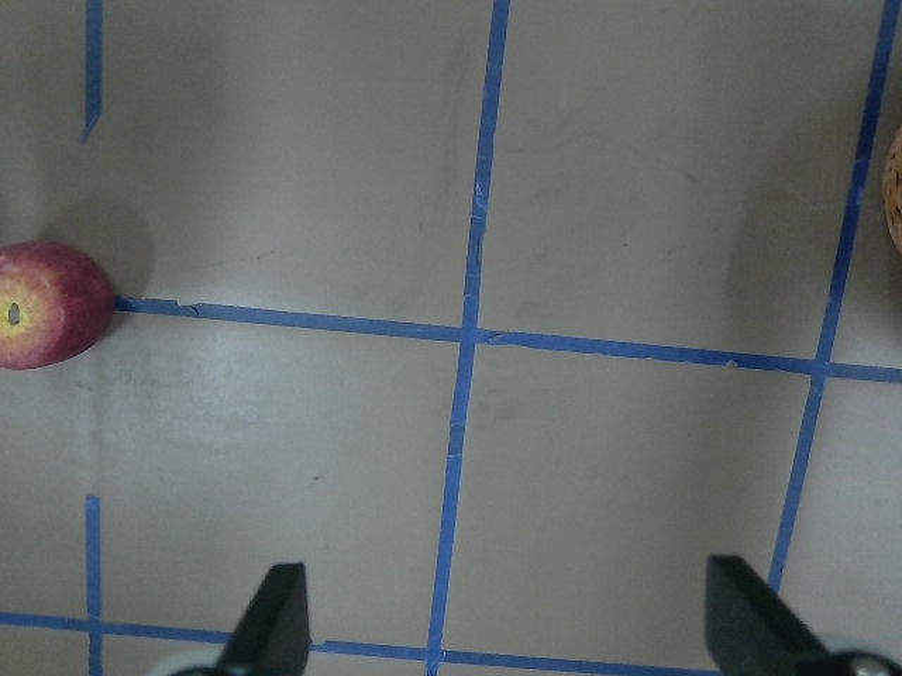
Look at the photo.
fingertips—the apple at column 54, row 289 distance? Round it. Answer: Distance from the claw tips to the apple at column 54, row 289 is estimated at 32 centimeters.
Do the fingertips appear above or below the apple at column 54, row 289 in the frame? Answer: In the frame, the fingertips are below the apple at column 54, row 289.
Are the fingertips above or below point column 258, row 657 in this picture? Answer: The fingertips appear above point column 258, row 657 in the picture.
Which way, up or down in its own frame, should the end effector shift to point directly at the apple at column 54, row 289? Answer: To aim directly at the apple at column 54, row 289, the end effector must shift, in its own frame, up.
